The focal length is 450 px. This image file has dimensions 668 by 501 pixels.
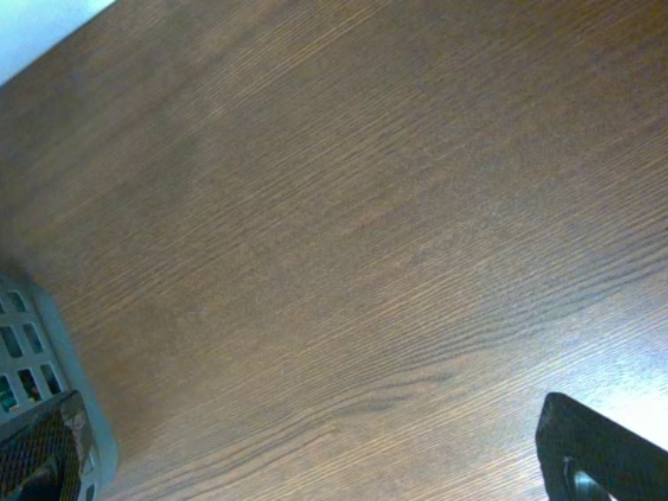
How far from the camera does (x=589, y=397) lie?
1.085 feet

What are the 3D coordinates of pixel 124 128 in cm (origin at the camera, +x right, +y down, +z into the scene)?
(-18.6, -10.8, 39.2)

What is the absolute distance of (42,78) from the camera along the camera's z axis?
1.330 feet

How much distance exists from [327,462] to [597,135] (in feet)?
1.05

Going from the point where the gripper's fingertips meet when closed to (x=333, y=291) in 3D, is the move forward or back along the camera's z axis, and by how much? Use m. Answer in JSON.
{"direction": "forward", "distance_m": 0.266}

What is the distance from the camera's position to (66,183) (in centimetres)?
40.0

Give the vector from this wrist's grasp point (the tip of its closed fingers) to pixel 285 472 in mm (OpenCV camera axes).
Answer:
(-35, 145, 268)

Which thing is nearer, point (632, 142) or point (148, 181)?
point (632, 142)

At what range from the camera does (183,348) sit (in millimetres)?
379

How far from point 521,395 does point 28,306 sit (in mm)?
402

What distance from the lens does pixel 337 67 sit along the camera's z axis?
364mm

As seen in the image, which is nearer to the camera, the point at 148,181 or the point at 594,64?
the point at 594,64

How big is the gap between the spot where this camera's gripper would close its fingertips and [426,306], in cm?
26.5

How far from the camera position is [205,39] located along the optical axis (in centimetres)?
38.2

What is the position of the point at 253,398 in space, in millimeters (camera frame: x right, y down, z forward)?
(-66, 122, 368)

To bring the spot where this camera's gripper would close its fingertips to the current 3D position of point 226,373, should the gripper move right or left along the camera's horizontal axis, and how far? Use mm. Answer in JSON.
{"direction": "left", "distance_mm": 86}

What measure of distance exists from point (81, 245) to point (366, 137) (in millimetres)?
270

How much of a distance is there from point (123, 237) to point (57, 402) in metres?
0.34

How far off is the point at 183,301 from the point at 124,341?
0.218 ft

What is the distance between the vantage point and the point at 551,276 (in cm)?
33.7

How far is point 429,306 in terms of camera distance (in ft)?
1.15

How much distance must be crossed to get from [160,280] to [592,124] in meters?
0.36

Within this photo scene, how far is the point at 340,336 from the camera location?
35.9 cm

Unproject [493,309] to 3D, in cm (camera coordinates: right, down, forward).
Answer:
(11.9, 4.4, 34.2)

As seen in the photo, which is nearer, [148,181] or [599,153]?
[599,153]
